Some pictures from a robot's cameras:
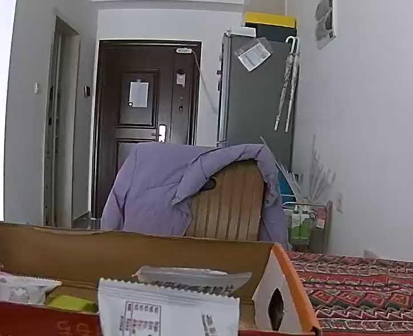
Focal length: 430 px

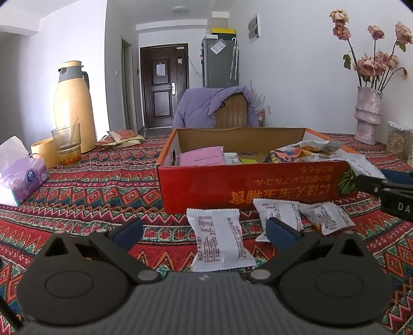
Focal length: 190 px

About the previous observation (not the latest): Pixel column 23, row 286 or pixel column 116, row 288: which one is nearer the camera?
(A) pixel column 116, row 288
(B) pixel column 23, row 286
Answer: A
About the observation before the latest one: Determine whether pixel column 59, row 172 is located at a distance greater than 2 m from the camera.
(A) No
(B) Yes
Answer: B
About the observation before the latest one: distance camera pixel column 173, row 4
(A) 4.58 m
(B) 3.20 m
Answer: A
